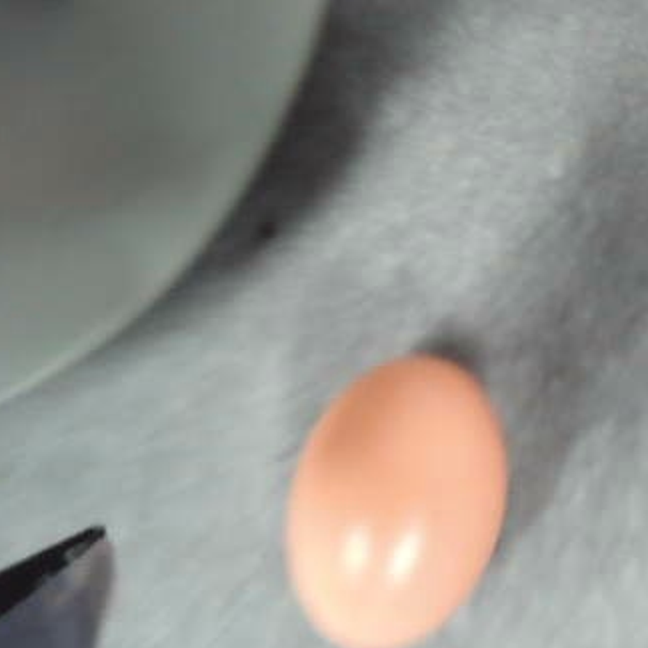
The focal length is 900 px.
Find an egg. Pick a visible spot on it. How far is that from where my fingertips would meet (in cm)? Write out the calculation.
Where the fingertips would meet: at (441, 553), depth ≈ 13.4 cm
Egg: at (397, 501), depth ≈ 16.9 cm
Ahead = object depth - fingertip depth = 16.9 - 13.4 = 3.5 cm
Right of the fingertips ≈ -0.8 cm
Down from the fingertips ≈ -0.3 cm
Distance = sqrt(ahead^2 + right^2 + down^2) = sqrt(3.5^2 + (-0.8)^2 + (-0.3)^2) = 3.6 cm
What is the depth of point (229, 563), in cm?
21.3
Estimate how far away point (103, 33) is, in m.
0.132
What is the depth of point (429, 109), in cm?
20.8
